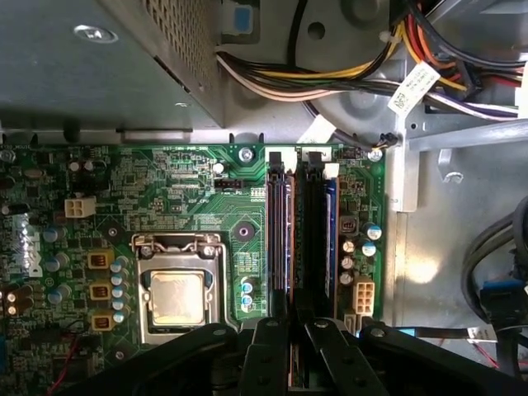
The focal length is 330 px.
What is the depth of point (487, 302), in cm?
19.6
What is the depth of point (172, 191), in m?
0.184
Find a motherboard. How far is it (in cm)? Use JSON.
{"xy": [136, 245], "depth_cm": 18.4}
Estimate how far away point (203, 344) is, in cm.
9.4
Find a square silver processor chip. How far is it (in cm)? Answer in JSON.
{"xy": [176, 290], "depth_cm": 18.5}
